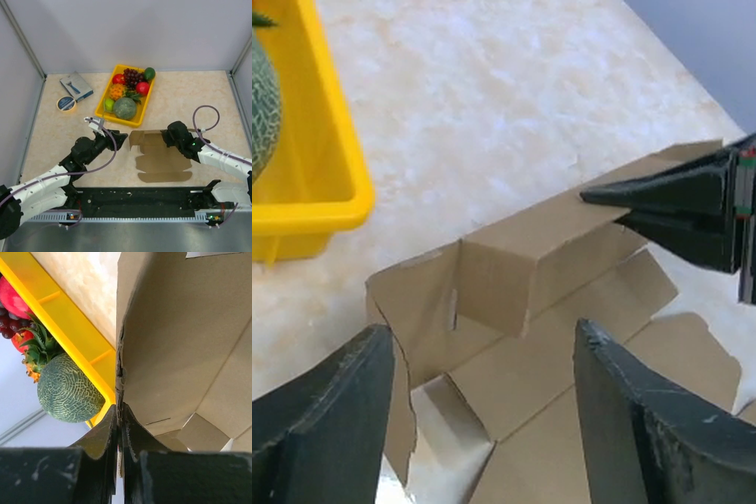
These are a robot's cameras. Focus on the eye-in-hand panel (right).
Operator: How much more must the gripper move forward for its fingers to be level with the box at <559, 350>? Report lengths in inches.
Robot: 4.8 in
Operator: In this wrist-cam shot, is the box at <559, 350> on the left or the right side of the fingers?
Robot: right
